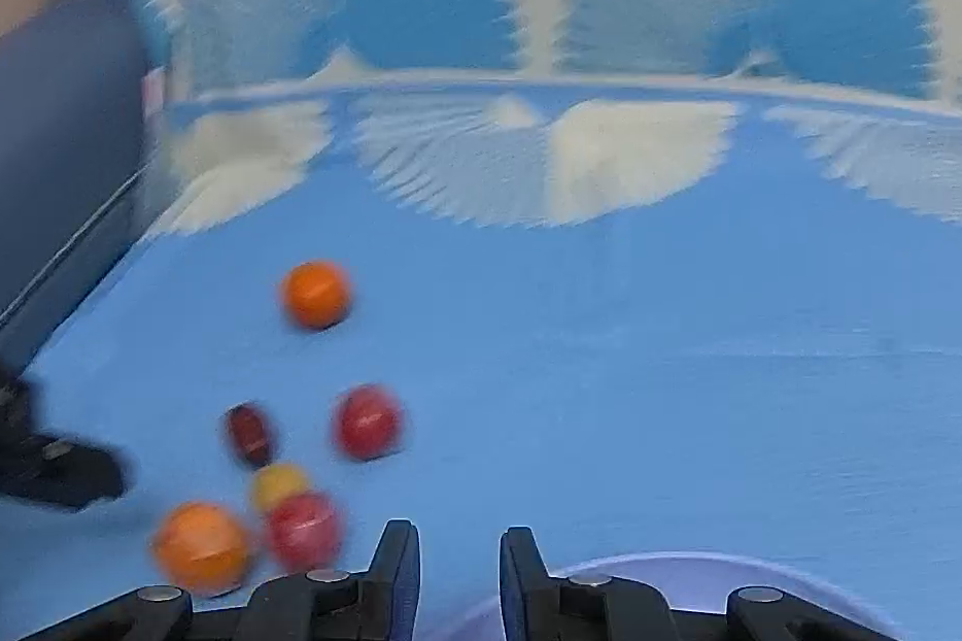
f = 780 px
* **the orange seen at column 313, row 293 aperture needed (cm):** 3.6
